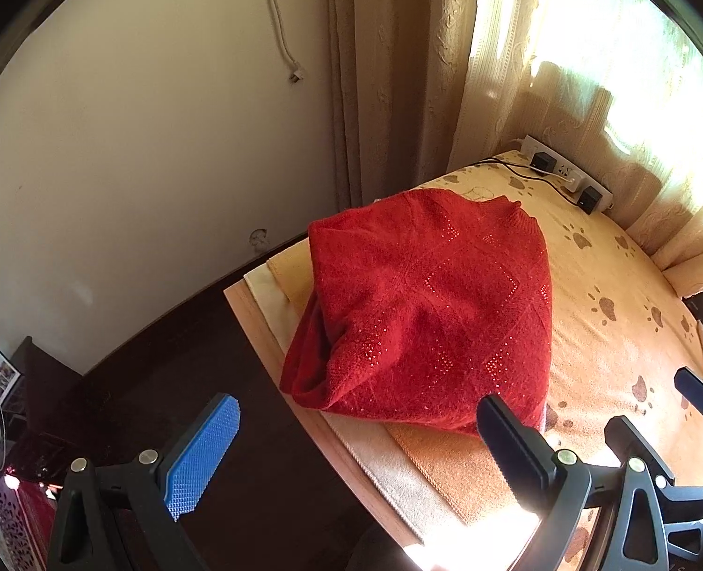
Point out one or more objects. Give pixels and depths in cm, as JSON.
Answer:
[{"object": "folded red knit sweater", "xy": [437, 309], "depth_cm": 22.3}, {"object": "wall", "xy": [142, 145], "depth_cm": 58.3}]

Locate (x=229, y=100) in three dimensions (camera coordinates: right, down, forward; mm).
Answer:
(-354, -553, 666)

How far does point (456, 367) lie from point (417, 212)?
0.164 m

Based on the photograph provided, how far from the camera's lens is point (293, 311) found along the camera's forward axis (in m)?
0.322

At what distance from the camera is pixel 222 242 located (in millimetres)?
988

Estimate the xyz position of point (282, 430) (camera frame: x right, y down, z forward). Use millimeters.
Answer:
(-234, 482, 862)

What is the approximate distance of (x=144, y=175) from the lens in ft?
2.107

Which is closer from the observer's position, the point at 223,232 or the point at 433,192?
the point at 433,192

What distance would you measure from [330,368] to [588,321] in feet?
1.171

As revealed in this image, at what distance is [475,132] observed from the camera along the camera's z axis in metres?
0.589

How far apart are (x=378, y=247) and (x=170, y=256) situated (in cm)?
91.2

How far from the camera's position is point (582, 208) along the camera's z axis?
0.446m

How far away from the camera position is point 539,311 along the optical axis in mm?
222

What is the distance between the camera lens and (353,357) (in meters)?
0.190

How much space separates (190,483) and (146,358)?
130.6 centimetres

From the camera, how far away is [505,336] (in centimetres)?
21.1

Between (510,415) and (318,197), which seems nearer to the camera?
(510,415)

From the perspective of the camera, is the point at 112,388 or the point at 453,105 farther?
the point at 112,388
